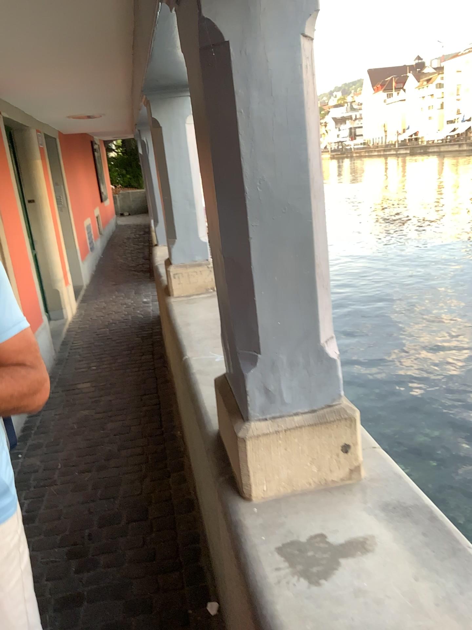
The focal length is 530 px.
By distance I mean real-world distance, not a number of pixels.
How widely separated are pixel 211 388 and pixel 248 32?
1094 millimetres

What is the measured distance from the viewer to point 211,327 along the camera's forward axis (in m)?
2.39

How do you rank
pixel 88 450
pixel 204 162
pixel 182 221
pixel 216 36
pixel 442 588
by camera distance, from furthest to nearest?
pixel 182 221
pixel 88 450
pixel 204 162
pixel 216 36
pixel 442 588

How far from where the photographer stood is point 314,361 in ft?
3.77

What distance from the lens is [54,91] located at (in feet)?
12.6

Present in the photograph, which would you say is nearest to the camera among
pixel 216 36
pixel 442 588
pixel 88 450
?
pixel 442 588

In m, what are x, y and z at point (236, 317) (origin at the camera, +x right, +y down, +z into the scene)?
(0.00, 0.01, 1.13)

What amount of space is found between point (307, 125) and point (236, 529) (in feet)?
2.74

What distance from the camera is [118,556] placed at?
80.9 inches

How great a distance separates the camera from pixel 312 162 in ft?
3.38

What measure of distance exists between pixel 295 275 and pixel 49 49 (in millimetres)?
2358

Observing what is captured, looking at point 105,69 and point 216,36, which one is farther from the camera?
point 105,69

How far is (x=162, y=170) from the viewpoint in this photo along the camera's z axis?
304cm

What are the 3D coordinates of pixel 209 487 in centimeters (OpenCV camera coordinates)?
(-8, 52, 159)

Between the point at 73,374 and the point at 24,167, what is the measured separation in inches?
69.1

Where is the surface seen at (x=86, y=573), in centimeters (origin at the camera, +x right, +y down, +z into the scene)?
(-57, 98, 198)

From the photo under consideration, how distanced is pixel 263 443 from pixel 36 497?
176cm

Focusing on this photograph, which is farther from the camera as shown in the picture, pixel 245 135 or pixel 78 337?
pixel 78 337

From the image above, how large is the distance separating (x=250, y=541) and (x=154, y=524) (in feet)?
4.26

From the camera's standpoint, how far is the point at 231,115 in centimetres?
100

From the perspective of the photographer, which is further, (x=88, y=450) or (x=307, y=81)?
(x=88, y=450)

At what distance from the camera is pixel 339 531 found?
41.7 inches

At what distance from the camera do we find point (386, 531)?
1.04 m
